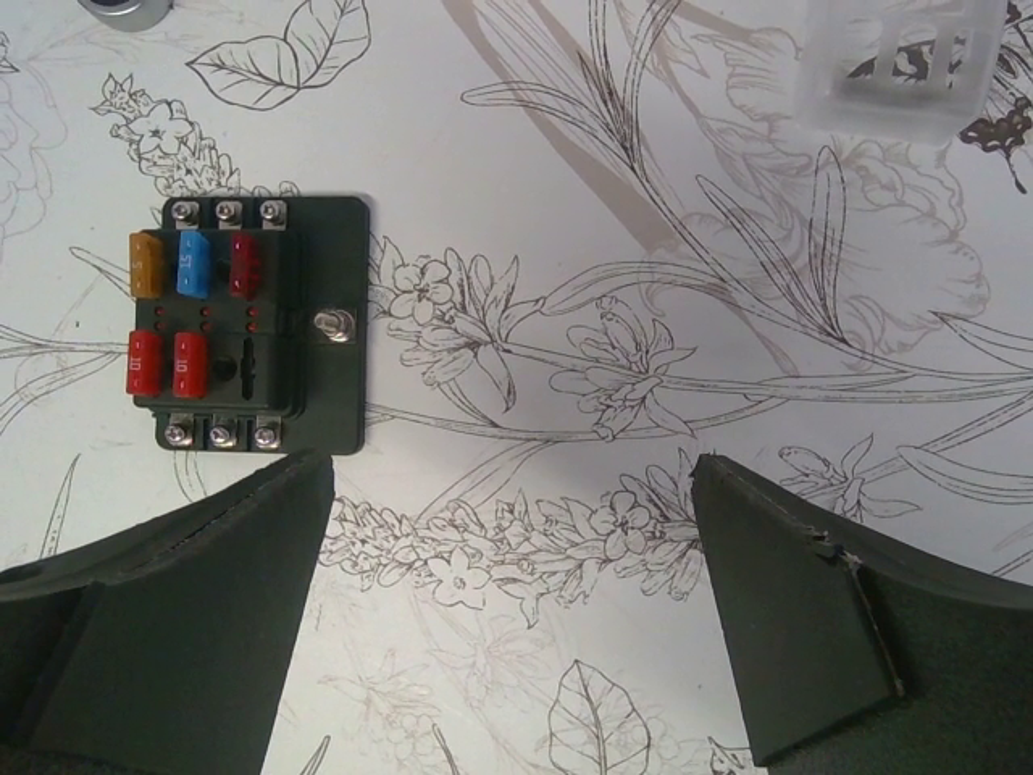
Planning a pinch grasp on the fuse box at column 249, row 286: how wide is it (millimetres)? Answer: 71 millimetres
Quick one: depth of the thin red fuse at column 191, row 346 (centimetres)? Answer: 18.6 centimetres
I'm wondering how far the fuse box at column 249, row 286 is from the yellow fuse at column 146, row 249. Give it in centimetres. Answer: 3.3 centimetres
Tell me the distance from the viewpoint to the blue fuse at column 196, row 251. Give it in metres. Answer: 0.187 metres
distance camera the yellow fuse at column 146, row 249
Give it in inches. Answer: 7.4 inches
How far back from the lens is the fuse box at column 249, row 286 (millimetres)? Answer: 189 millimetres
